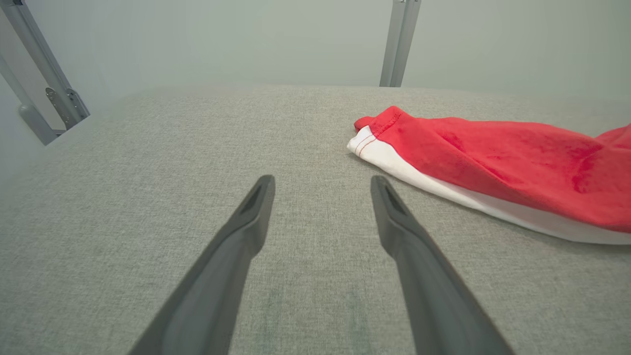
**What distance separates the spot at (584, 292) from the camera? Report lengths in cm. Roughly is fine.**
14 cm.

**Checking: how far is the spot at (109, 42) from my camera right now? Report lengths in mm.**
585 mm.

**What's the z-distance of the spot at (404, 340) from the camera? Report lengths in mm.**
127 mm.

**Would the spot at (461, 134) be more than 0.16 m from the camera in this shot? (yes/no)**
Yes.

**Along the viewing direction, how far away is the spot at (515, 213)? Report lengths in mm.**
177 mm.

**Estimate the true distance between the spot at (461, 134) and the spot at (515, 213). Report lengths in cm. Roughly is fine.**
7 cm.

